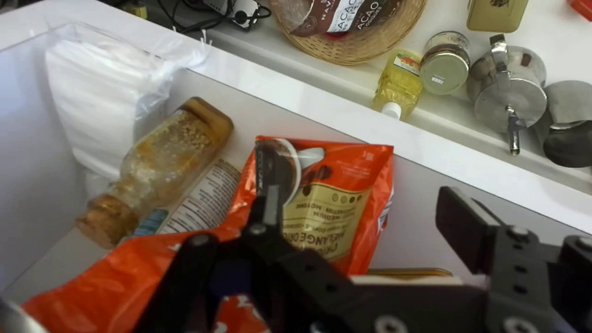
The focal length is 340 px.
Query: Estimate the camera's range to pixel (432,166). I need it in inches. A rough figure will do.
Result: 9 inches, roughly.
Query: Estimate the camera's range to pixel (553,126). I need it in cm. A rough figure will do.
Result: Looks like 54 centimetres.
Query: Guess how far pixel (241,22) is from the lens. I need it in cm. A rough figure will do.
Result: Pixel (241,22) sits about 66 centimetres away.
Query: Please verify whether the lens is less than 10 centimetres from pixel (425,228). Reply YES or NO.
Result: NO.
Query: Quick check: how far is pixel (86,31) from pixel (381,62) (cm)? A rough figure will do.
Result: Around 53 centimetres.
